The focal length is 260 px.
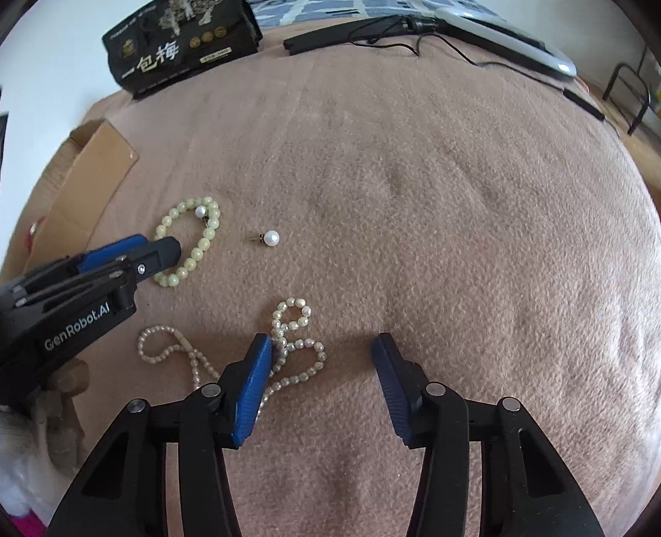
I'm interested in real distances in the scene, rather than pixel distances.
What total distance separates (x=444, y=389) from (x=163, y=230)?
186mm

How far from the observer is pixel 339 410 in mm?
106

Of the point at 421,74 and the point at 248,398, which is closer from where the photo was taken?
the point at 248,398

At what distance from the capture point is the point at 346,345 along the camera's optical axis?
116mm

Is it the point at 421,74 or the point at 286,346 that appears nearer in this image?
the point at 286,346

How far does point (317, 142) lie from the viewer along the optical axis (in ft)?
0.541

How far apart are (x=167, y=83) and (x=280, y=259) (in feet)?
1.235

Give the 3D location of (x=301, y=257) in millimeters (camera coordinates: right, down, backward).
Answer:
(-15, -6, -135)

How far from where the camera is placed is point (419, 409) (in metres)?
0.070

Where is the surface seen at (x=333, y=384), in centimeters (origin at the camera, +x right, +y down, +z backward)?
(0.1, 5.2, -11.1)

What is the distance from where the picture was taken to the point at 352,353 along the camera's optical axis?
115 millimetres

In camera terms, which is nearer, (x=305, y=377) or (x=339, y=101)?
(x=305, y=377)

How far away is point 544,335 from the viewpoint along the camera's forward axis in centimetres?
10.1

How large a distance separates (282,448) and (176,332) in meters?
0.085

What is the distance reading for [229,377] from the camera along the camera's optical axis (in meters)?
0.080

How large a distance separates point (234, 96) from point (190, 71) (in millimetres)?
159

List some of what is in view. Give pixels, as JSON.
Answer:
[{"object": "white pearl necklace", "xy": [299, 344]}]

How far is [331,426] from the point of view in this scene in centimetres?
10.4
